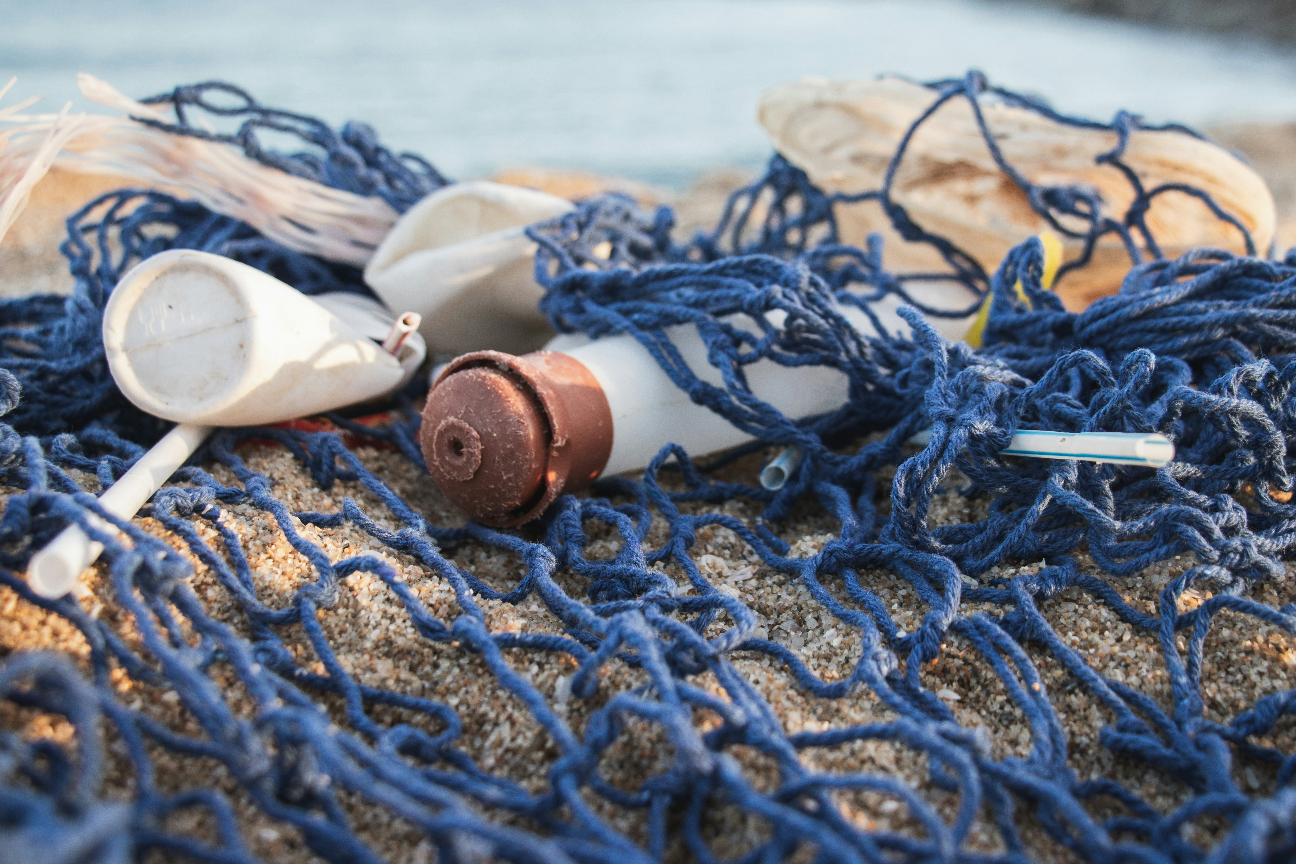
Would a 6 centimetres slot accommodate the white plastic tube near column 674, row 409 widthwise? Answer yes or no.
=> Yes.
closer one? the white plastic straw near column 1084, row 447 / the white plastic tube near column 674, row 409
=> The white plastic straw.
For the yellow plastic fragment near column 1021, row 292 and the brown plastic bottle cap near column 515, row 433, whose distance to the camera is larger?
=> The yellow plastic fragment.
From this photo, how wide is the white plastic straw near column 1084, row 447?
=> Around 0.6 centimetres.
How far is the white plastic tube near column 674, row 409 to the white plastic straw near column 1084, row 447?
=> Around 12.6 centimetres.
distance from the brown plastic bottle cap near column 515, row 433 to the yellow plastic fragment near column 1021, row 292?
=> Around 17.8 centimetres.
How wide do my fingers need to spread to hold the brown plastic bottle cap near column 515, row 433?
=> Around 4.8 centimetres.
